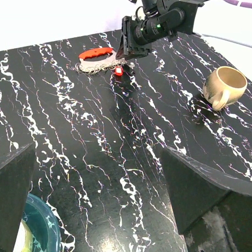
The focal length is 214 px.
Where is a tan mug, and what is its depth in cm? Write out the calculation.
Pixel: (224, 87)
Edge pixels: (206, 100), (241, 73)
Apparent size = sqrt((241 - 206)^2 + (100 - 73)^2) = 44 px
Actual size: about 11.7 cm
Distance = focal length * actual size / apparent size = 214 * 11.7 / 44 = 56.9 cm
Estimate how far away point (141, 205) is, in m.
0.439
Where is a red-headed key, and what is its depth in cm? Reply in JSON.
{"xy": [119, 71], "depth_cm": 64.3}
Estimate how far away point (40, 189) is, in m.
0.433
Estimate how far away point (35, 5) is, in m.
0.592
